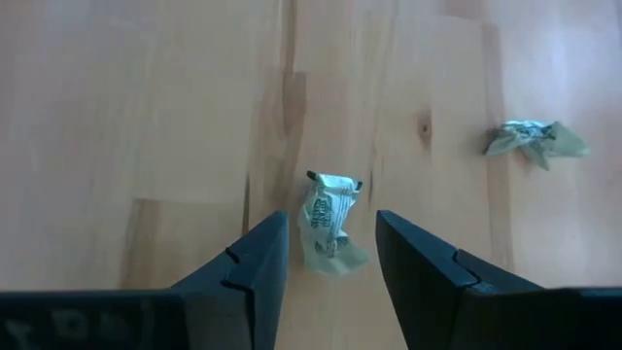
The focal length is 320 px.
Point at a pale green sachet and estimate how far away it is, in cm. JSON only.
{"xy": [545, 140], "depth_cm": 15.6}
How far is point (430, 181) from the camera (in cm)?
15.1
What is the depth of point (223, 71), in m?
0.139
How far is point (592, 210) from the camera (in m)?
0.169
